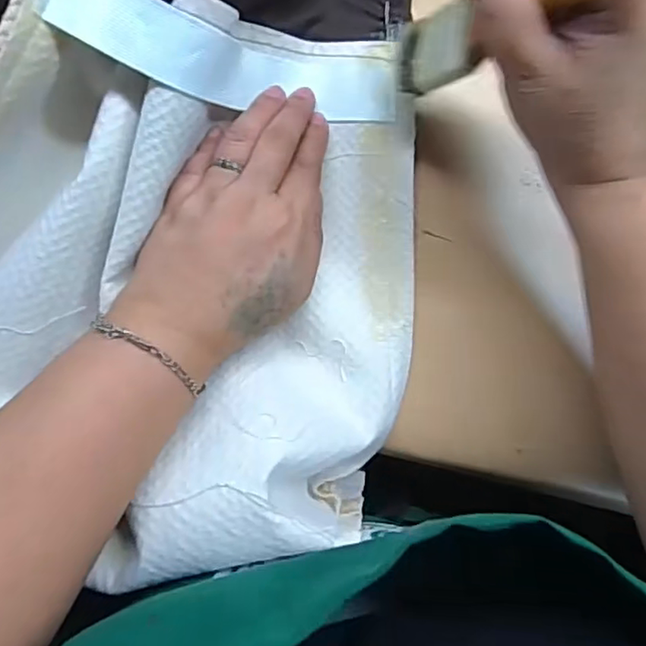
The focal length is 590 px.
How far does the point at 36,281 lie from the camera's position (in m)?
0.27

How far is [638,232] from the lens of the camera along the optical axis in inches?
8.97

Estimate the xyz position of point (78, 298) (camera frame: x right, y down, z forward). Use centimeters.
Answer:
(-12.1, -1.3, 29.0)

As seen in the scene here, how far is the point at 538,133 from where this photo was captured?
8.97 inches

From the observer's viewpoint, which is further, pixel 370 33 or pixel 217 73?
pixel 370 33

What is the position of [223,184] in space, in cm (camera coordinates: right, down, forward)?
(-4.8, -6.7, 27.4)

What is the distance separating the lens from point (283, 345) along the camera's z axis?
309mm

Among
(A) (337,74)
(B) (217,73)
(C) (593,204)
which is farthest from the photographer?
(A) (337,74)

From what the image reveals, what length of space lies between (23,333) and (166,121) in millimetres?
123

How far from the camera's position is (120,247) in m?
0.28

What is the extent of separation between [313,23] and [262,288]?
151 mm

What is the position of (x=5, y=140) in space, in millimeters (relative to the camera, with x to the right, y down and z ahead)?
(-157, -91, 283)

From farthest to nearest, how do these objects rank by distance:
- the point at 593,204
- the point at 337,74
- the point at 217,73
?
1. the point at 337,74
2. the point at 217,73
3. the point at 593,204

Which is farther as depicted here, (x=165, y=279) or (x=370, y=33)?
(x=370, y=33)

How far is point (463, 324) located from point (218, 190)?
0.15m

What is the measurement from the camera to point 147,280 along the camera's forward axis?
0.27 meters

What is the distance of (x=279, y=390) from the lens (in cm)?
28.7

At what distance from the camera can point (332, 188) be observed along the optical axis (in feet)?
1.03

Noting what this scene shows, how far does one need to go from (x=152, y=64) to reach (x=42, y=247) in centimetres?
9.8

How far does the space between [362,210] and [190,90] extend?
0.11 metres

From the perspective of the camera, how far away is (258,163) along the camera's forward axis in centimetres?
27.5

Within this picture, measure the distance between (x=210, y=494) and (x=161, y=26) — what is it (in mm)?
199

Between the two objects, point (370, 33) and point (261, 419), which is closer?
point (261, 419)
